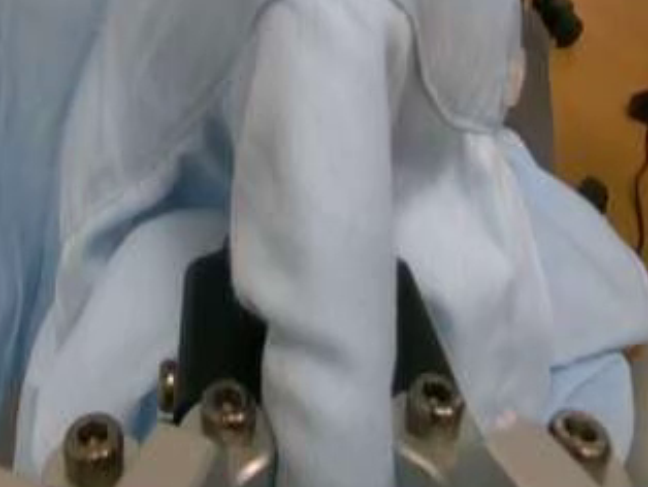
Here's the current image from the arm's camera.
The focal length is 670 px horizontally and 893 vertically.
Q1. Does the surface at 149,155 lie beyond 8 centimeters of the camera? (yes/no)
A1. Yes.

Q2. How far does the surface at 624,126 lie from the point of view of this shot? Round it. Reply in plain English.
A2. Depth: 118 centimeters.

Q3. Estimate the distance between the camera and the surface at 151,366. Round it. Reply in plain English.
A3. Approximately 13 centimeters.

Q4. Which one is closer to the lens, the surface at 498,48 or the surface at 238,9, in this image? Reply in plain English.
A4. It looks like the surface at 238,9 is nearer.

